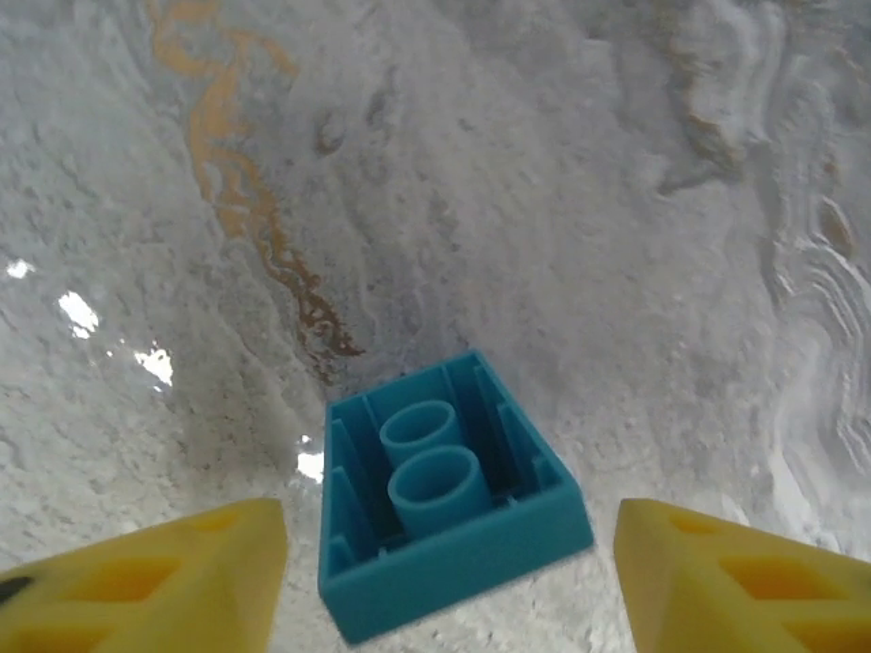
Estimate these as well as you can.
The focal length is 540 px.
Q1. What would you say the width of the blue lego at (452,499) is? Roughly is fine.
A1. roughly 3 cm

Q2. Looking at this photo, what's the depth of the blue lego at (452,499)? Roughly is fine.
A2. roughly 6 cm

